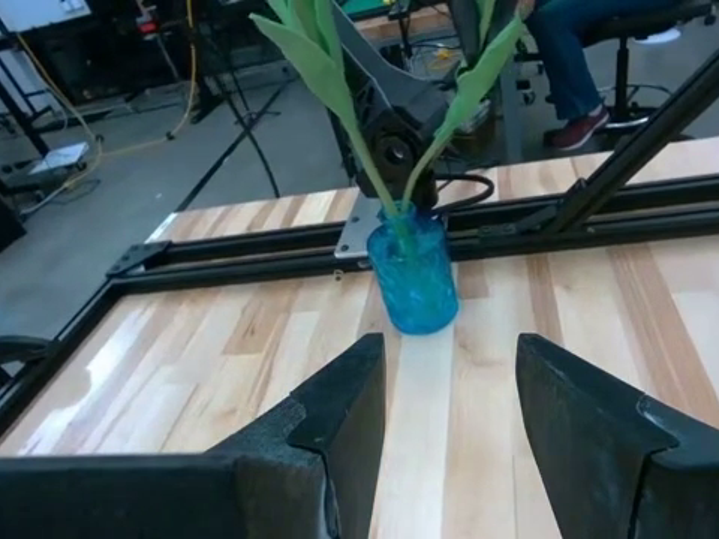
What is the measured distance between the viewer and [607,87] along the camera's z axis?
7.682ft

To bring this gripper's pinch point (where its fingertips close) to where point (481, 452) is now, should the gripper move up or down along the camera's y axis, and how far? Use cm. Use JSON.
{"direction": "down", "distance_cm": 10.2}

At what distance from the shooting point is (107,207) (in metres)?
3.300

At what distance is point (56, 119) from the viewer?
15.602 feet

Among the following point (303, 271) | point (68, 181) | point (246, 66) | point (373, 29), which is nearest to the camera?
point (303, 271)

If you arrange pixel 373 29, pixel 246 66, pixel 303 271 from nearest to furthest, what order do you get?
pixel 303 271 → pixel 373 29 → pixel 246 66

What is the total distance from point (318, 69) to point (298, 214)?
0.378m

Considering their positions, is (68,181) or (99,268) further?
(68,181)

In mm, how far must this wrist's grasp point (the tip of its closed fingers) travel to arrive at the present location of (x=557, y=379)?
32

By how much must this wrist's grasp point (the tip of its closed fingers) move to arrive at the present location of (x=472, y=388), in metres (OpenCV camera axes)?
(0.064, 0.069, 0.249)

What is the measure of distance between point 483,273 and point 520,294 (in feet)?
0.158

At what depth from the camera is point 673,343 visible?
33.5cm

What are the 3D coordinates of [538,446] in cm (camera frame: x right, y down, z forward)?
(3.4, 3.4, 8.8)

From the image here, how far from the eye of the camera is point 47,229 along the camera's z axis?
324.4 cm

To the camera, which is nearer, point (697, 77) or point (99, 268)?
point (697, 77)

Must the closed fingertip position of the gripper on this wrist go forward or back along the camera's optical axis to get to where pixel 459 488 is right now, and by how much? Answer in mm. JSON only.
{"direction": "forward", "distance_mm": 191}

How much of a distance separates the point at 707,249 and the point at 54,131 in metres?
5.366

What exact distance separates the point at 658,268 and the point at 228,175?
3.071 meters

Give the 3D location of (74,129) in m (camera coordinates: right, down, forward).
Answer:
(-2.575, -1.272, 4.658)

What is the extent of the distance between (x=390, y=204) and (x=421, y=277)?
64 mm

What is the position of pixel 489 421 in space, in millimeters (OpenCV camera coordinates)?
(91, 106, 330)

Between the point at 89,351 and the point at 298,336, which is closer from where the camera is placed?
the point at 298,336

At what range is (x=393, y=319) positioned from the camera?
425 mm

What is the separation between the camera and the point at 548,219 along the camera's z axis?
1.468 feet

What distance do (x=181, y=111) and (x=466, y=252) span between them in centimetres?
487.0

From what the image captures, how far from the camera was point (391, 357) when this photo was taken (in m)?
0.405

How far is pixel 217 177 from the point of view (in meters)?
3.228
